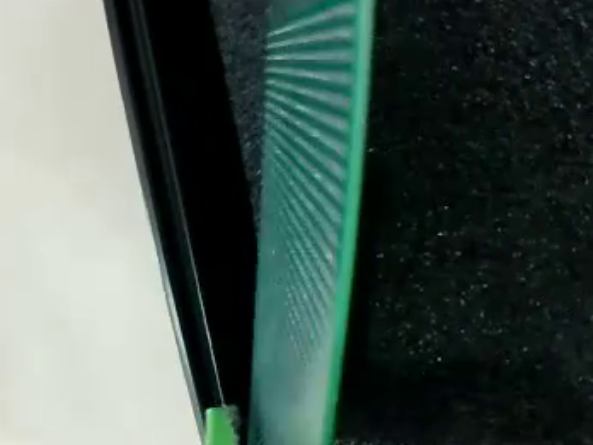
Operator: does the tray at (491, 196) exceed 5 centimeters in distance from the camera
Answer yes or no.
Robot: Yes.
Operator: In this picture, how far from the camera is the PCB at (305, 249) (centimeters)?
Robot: 9.5 centimeters.
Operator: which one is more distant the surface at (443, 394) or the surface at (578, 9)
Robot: The surface at (443, 394).
